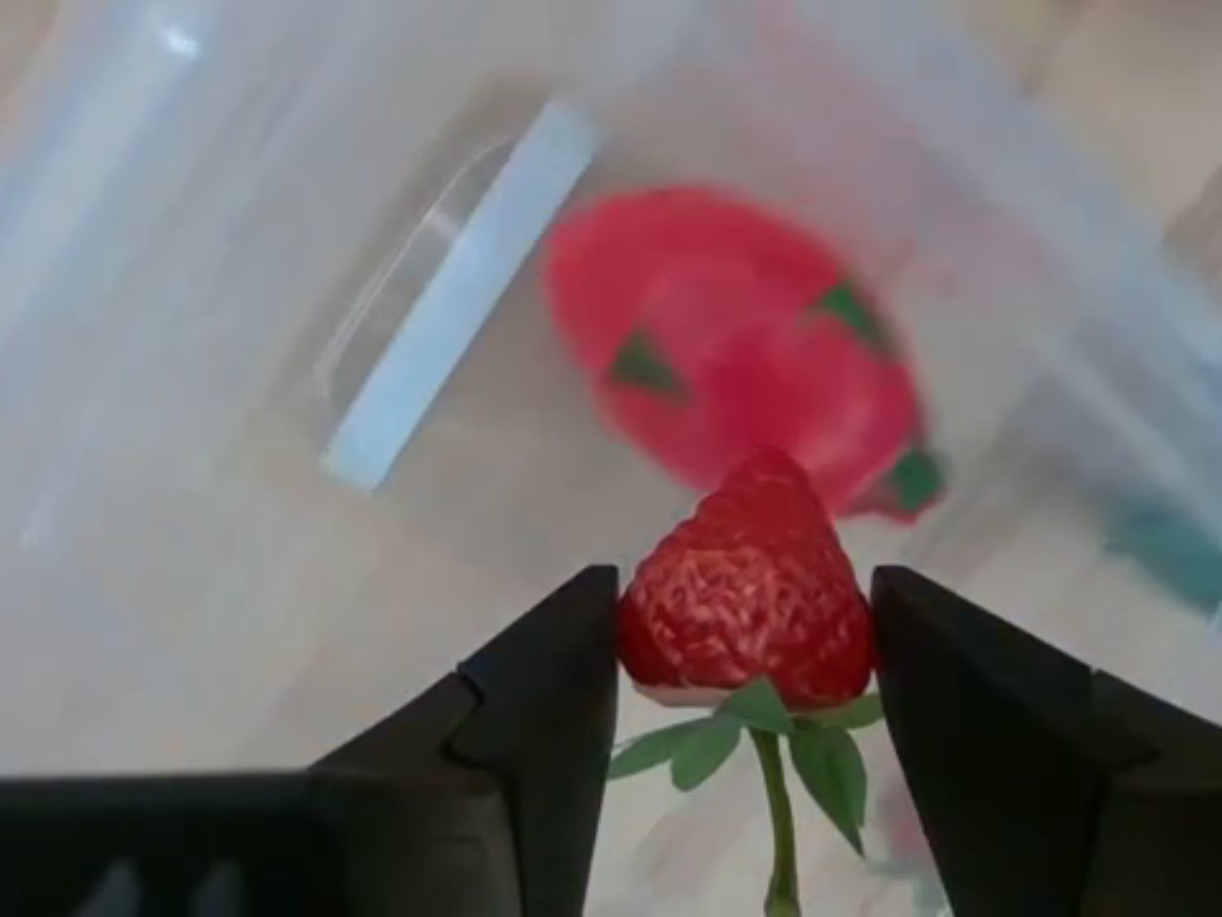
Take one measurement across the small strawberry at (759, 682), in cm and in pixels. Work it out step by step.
True size: about 2.7 cm
Opposite edges: (636, 677), (865, 688)
Size in pixels = sqrt((865 - 636)^2 + (688 - 677)^2) = 229 px
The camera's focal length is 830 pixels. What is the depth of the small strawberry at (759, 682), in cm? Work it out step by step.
Depth = focal length * true size / size in pixels = 830 * 2.7 / 229 = 9.8 cm
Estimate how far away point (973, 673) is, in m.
0.076
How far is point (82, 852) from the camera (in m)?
0.035
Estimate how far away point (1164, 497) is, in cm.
19.4
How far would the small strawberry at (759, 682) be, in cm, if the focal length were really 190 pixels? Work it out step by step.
Depth = focal length * true size / size in pixels = 190 * 2.7 / 229 = 2.2 cm
